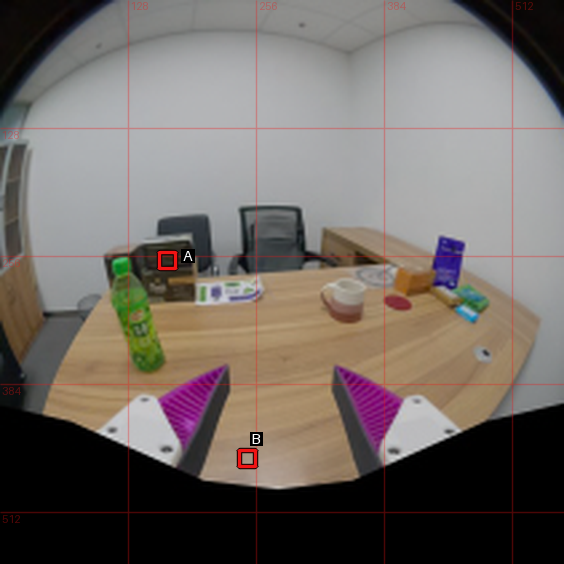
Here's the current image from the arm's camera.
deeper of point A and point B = point A
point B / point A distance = 478 mm
